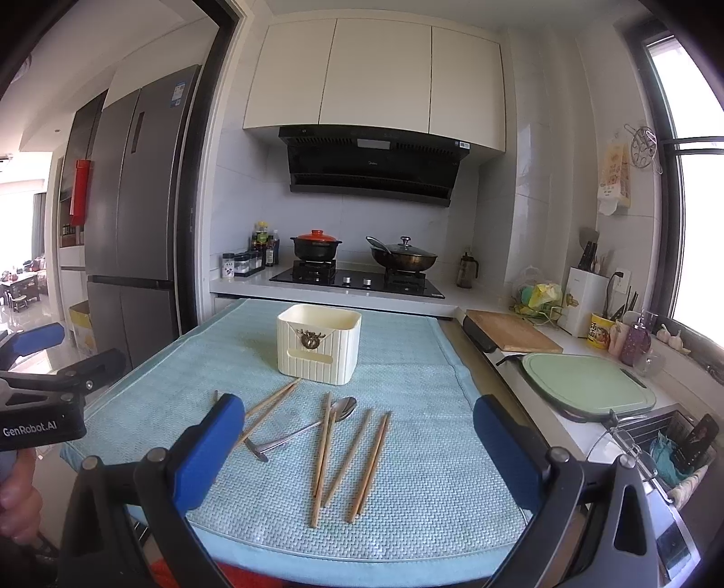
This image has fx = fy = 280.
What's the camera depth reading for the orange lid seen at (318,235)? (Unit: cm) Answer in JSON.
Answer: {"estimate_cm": 137.0}
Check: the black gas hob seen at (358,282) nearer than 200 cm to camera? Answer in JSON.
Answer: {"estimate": true}
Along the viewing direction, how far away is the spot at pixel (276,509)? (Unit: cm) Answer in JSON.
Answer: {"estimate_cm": 28.3}
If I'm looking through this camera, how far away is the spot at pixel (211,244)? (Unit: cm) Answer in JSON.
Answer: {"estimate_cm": 117.6}
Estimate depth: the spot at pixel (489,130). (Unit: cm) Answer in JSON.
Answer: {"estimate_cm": 103.5}
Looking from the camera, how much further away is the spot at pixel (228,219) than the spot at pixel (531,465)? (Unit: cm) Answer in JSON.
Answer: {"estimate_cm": 122.1}
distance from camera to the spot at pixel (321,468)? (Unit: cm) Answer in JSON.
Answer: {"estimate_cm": 35.6}
